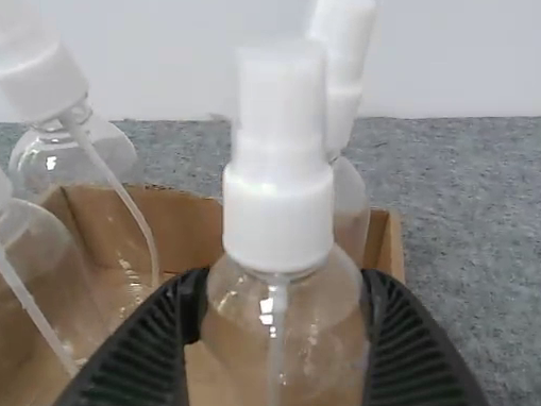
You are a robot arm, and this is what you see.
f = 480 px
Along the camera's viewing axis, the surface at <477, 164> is 29.4 cm out.
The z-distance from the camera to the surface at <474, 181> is 28.2 cm.
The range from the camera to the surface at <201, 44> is 31.8 cm.
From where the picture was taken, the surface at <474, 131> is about 32.3 cm away.
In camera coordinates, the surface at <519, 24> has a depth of 30.0 cm.
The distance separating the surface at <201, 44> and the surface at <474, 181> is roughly 19.6 cm.
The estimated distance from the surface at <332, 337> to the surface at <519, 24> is 27.7 cm.
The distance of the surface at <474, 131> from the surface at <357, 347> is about 25.2 cm.
